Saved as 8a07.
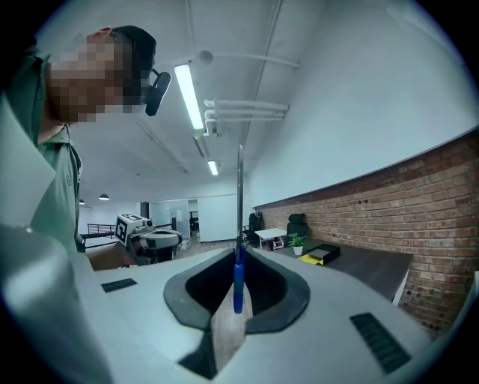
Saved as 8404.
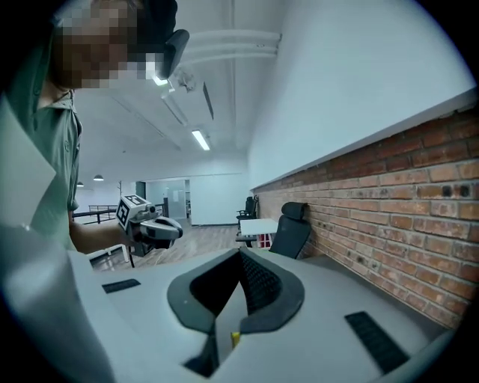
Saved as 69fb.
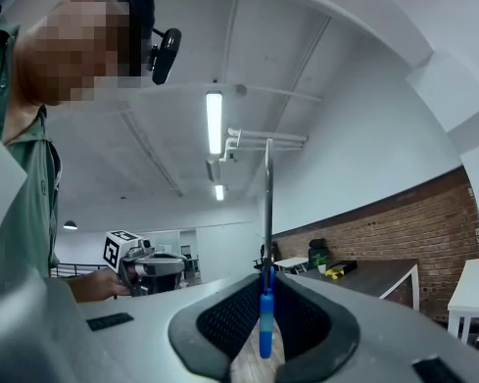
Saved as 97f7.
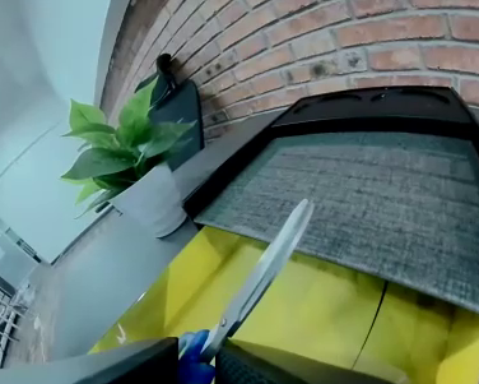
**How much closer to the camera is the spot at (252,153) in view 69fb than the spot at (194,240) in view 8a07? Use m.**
1.55 m

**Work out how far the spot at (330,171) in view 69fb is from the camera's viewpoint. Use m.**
1.73 m

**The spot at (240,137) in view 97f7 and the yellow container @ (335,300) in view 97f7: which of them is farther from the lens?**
the spot at (240,137) in view 97f7

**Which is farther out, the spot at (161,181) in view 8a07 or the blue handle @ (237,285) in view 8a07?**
the spot at (161,181) in view 8a07

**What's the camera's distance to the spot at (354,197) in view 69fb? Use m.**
1.35 m

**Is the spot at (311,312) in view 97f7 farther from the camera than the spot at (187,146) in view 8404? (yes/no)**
no

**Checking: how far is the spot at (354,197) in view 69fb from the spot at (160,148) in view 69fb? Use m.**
3.57 m

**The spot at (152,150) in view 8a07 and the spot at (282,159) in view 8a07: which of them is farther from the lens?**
the spot at (152,150) in view 8a07

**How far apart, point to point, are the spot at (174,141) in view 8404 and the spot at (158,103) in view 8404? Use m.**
1.91 m

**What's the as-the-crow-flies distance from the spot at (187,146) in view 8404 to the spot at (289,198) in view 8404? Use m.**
4.37 m

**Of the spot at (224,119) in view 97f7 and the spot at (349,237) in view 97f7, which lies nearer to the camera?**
the spot at (349,237) in view 97f7

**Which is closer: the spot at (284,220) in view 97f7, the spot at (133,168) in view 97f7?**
the spot at (284,220) in view 97f7

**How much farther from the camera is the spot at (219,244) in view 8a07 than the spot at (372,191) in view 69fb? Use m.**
3.09 m

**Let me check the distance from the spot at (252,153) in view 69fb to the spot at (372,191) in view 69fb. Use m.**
2.60 m

